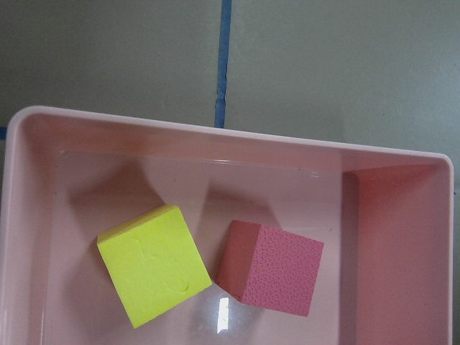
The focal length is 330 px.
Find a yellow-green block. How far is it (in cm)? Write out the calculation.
Pixel: (152, 259)
Opposite edges: (113, 282), (195, 246)
Apparent span = sqrt((195 - 113)^2 + (282 - 246)^2) = 90 px
Actual span ≈ 5.9 cm
Distance from the camera = focal length * actual span / apparent span = 330 * 5.9 / 90 = 21.6 cm
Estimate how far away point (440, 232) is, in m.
0.28
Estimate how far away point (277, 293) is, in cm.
26.1
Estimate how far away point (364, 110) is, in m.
0.38
